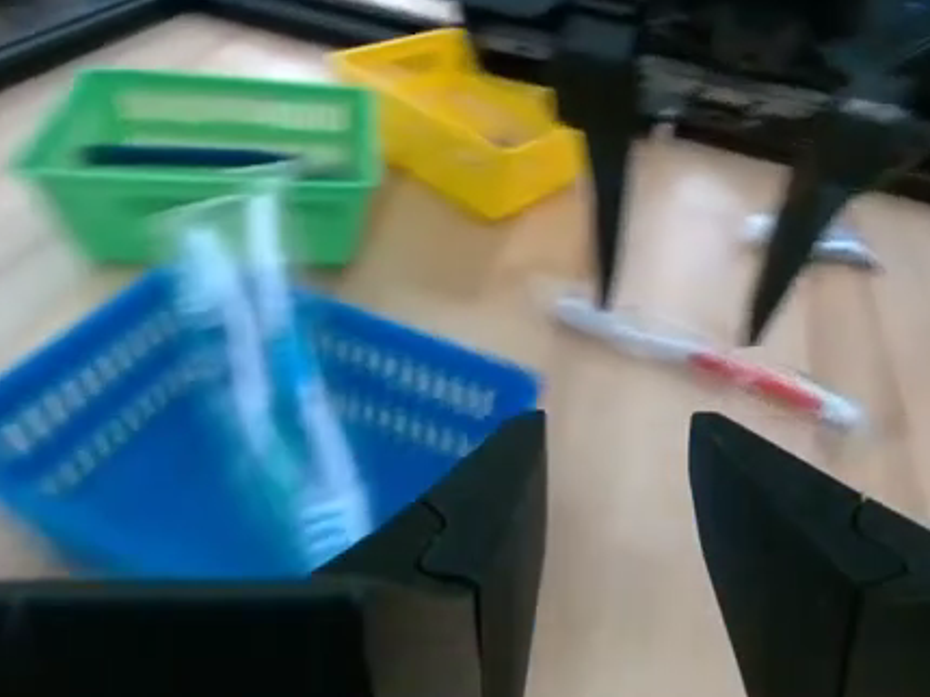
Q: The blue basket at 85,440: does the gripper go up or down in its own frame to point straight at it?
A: Down
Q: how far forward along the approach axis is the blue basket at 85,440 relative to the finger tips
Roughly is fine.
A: Roughly 12 centimetres
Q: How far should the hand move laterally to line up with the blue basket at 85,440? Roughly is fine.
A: 18 centimetres to the left
